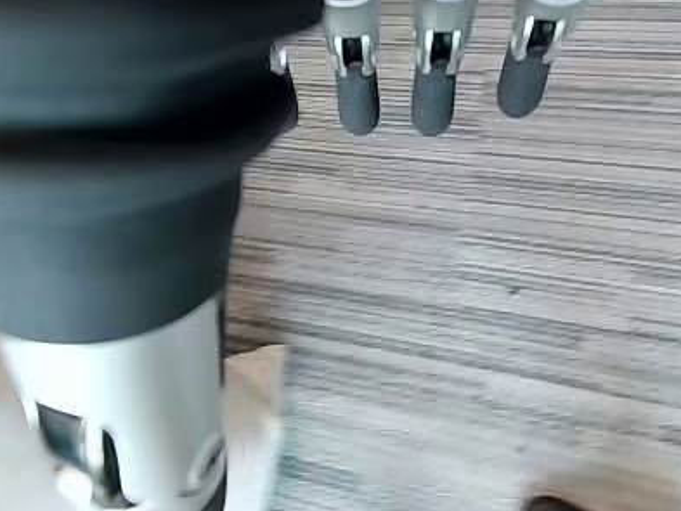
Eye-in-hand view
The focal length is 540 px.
How far back from the lens is point (494, 326) in centimetres? Approx. 64.6 cm
So how far away from us is point (647, 321) in this picture in centimetres? Approx. 61.1 cm
What is the Euclidean distance between point (508, 470) and point (279, 395) in centimetres? Approx. 26.6 cm
Please estimate how far point (229, 59) lies from point (647, 321). Measure in centimetres. Approx. 65.7 cm
Estimate how far from the lens point (564, 23) is. Measure in centimetres. Approx. 13.6 cm
Taking point (229, 59) as the reference, how far behind it is point (279, 395) in depth in centimetres? Approx. 60.1 cm
Estimate the distance from the camera to point (598, 373). Measure in centimetres. Approx. 61.1 cm
